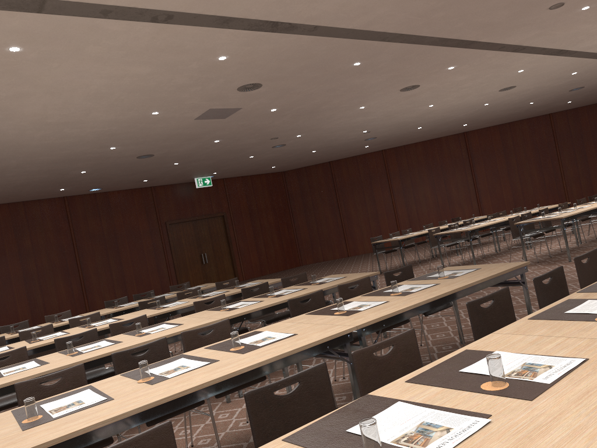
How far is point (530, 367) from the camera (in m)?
2.116
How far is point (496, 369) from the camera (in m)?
1.935
